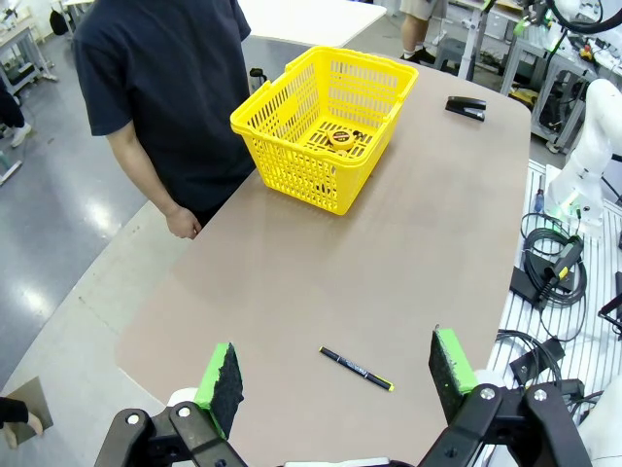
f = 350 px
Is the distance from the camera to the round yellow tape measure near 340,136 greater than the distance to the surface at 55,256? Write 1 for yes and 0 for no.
0

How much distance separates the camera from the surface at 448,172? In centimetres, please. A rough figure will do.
77 cm

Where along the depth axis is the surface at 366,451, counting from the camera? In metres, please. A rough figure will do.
0.46 m

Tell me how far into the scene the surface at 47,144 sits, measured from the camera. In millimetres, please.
2287 mm

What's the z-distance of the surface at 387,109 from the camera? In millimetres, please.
775 mm

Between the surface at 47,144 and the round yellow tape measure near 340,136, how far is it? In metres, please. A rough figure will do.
2.76 m

